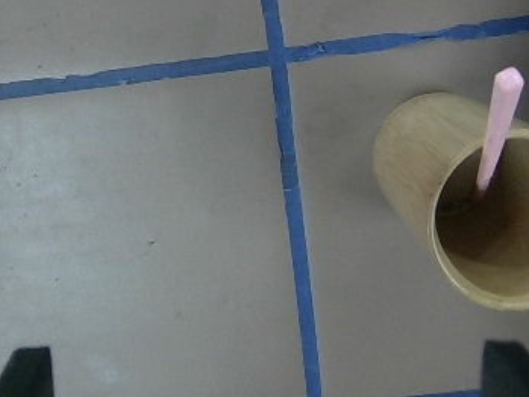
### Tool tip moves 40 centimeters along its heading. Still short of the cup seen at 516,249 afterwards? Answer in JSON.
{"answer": false}

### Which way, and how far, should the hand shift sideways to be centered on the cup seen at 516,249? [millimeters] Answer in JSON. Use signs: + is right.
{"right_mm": 143}

